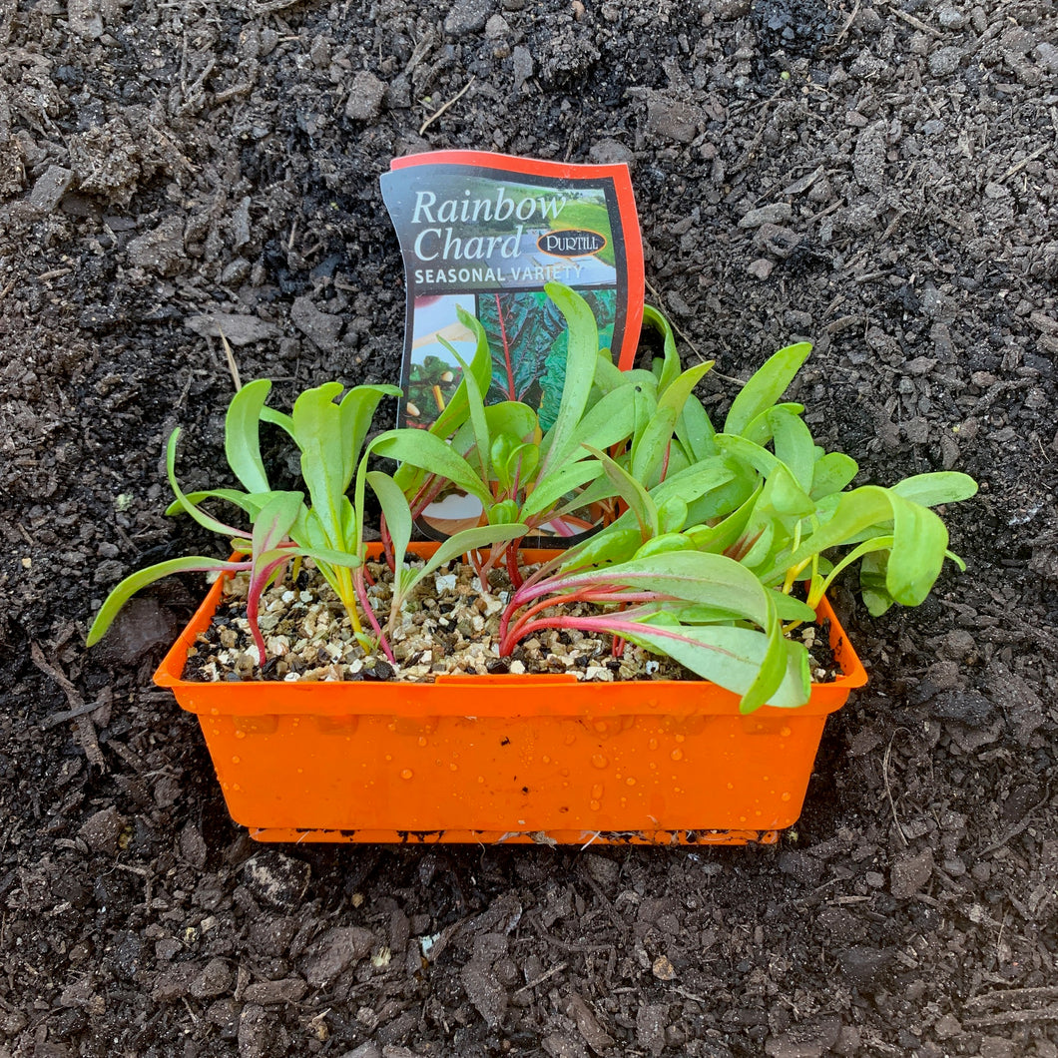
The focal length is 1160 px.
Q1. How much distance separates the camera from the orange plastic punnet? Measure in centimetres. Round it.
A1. 23 centimeters.

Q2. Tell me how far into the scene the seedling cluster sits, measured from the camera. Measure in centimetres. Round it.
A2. 22 centimeters.

